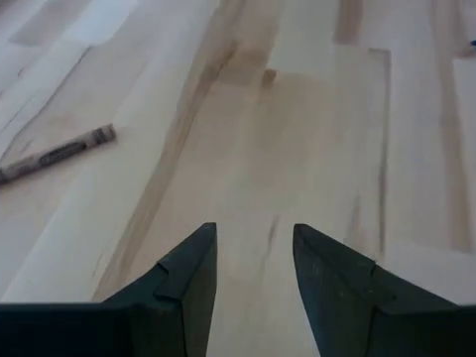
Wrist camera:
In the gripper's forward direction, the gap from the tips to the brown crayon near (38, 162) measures 9.0 cm.
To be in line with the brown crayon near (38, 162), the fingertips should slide 12.6 cm left.
